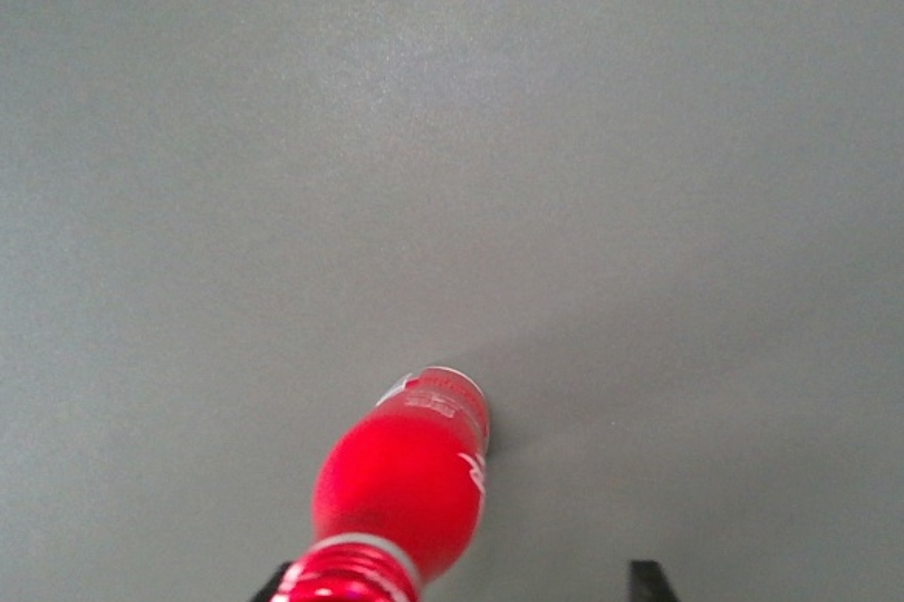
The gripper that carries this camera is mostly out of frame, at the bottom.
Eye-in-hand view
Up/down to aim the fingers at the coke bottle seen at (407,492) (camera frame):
up
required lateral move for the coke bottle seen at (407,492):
left
